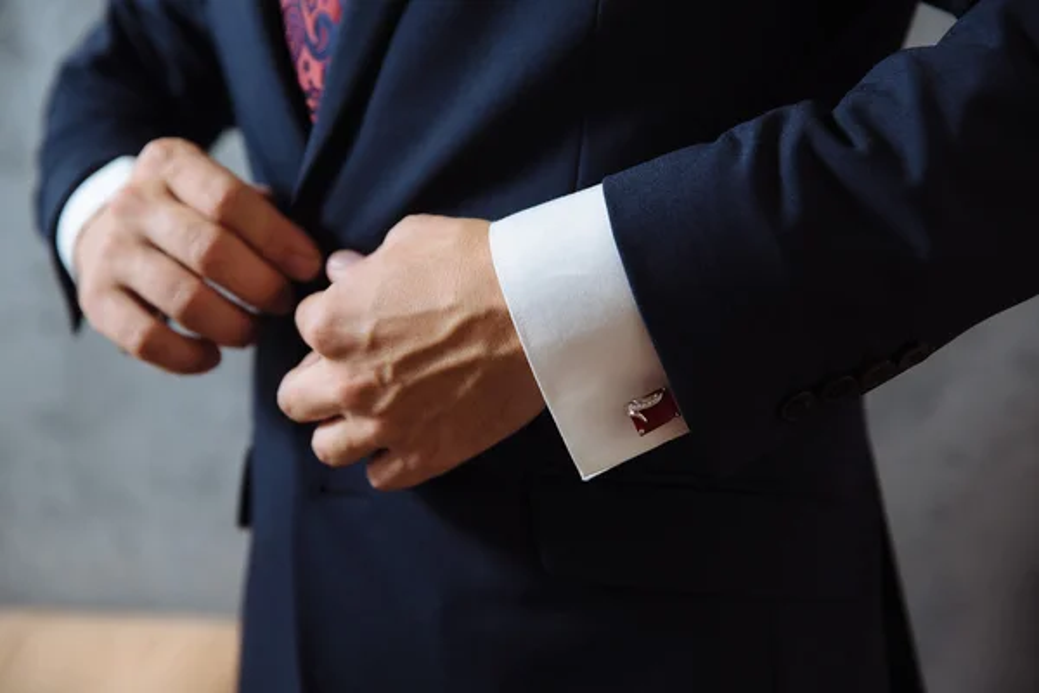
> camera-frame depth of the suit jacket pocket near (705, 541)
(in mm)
591 mm.
